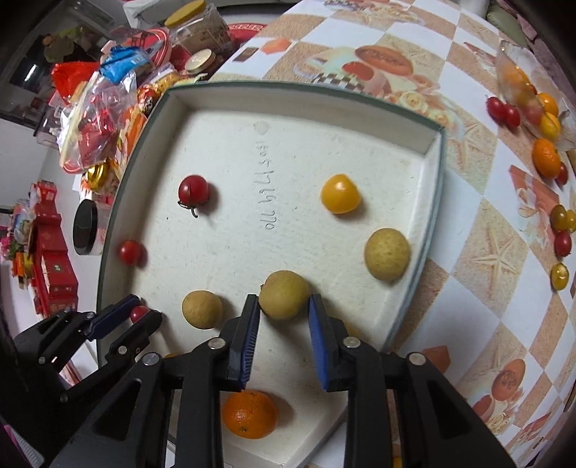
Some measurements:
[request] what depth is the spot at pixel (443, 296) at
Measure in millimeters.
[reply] 112
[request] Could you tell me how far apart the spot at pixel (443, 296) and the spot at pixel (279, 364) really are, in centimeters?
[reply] 11.7
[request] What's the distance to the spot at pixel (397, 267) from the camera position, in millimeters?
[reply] 99
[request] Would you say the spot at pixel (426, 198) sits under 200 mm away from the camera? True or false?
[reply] True
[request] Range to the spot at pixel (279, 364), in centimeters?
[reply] 13.3
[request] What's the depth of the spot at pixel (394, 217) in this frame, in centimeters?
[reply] 12.1
